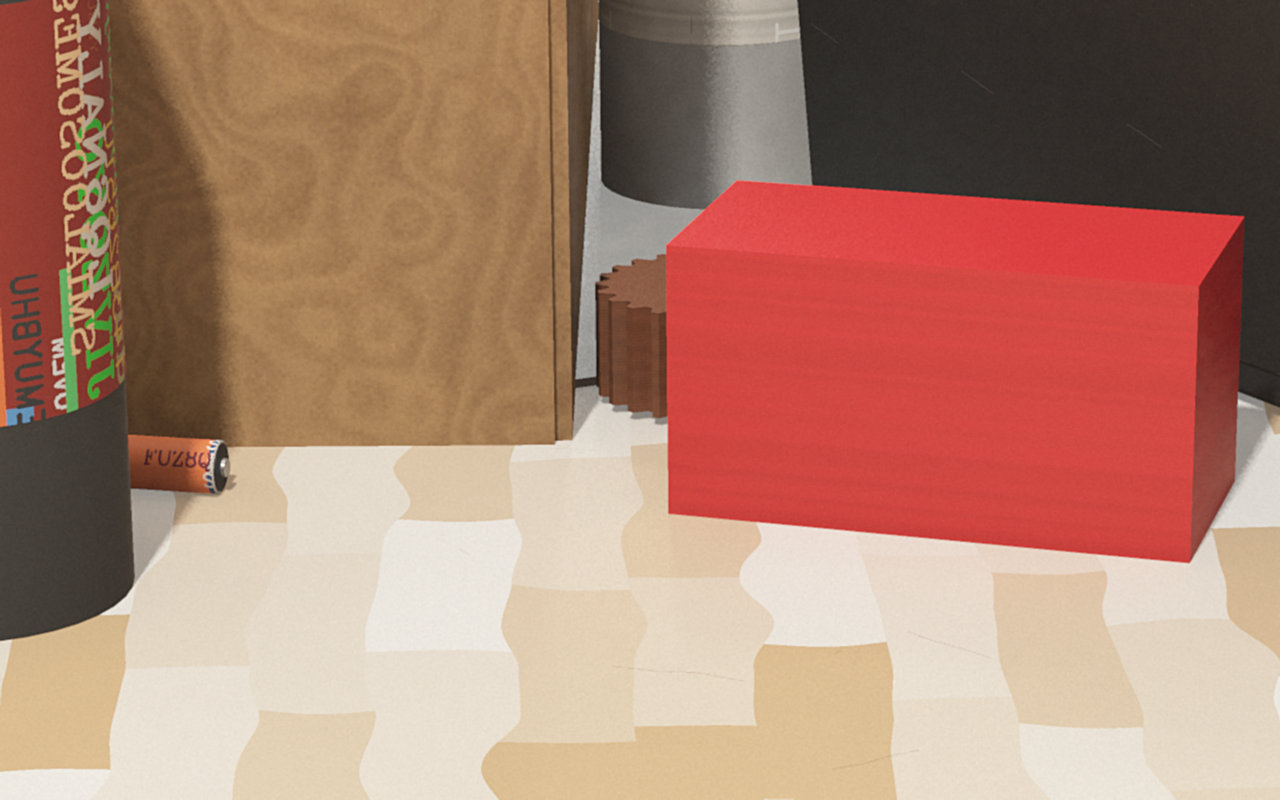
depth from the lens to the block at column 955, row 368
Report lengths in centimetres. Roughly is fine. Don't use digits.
Eighty-two centimetres.

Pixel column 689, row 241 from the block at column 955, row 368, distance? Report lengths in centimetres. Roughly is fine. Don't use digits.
Six centimetres.

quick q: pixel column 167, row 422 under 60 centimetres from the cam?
No.

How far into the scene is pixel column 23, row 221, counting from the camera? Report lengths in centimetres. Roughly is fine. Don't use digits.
Seventy-six centimetres.

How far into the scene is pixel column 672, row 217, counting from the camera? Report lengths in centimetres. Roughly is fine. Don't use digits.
One hundred four centimetres.

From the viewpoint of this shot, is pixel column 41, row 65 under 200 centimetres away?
Yes.

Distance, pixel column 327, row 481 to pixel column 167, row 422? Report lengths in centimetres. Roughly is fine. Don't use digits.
Four centimetres.

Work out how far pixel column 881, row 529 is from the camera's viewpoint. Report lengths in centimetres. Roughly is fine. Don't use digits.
Eighty-three centimetres.

